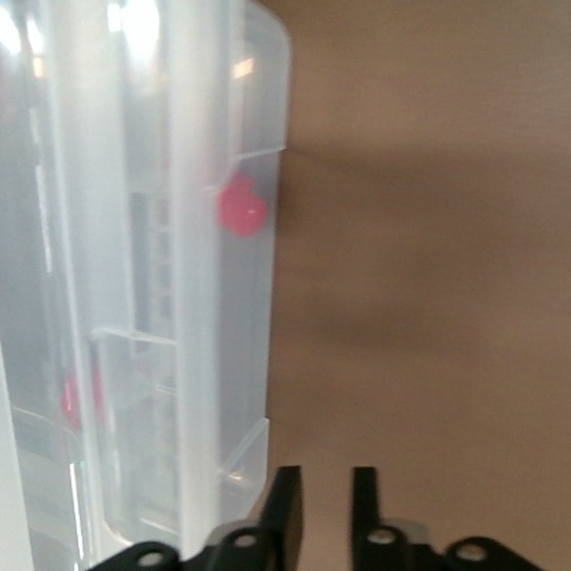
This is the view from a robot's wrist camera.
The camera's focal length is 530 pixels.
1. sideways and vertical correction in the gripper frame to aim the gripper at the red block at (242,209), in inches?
2.2 inches to the left, 3.8 inches up
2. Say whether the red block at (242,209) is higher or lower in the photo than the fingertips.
higher
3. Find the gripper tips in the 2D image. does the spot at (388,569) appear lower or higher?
lower
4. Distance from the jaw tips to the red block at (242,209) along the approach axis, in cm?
15.7 centimeters
